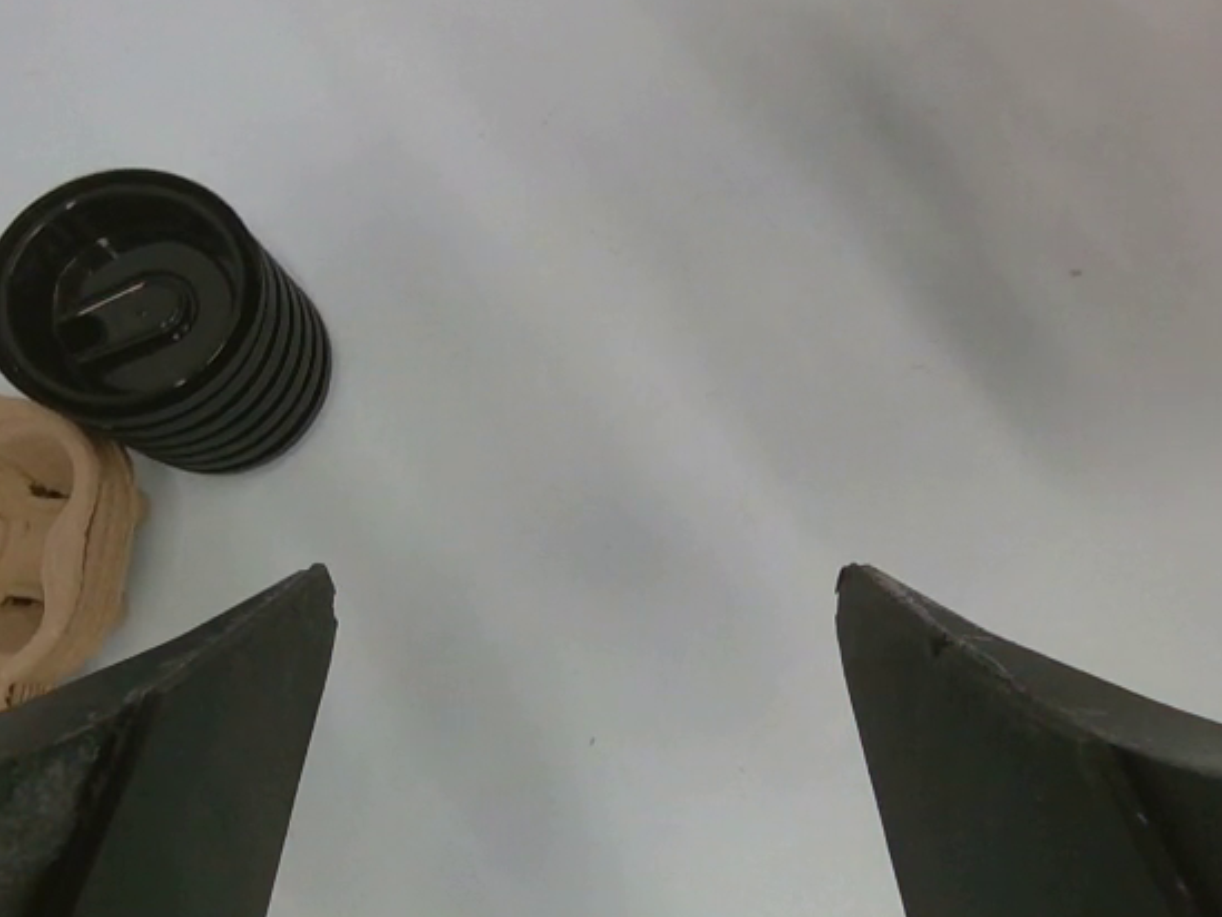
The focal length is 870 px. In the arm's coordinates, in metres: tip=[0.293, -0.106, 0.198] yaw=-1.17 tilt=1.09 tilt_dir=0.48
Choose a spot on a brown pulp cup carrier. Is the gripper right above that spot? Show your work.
Brown pulp cup carrier: at (7, 513)
Where the gripper would land: (660, 631)
Gap right in the image ≈ -0.262 m
Gap up in the image ≈ 0.050 m
Image right, in the arm's axes = (cos(yaw), sin(yaw)) = (cos(-1.17), sin(-1.17)) = (0.390, -0.921)
Image up, in the arm's axes = (-sin(yaw), cos(yaw)) = (0.921, 0.390)
Move = gap right × image right + gap up × image up = -0.262 × (0.390, -0.921) + 0.050 × (0.921, 0.390) = (-0.056, 0.261) m
New position = tip + move = (0.293, -0.106) + (-0.056, 0.261) = (0.237, 0.155) m
Distance to move = √((-0.056)² + 0.261²) = 0.267 m
Lined up (within 0.02 m)? 0.267 ≥ 0.02, so no
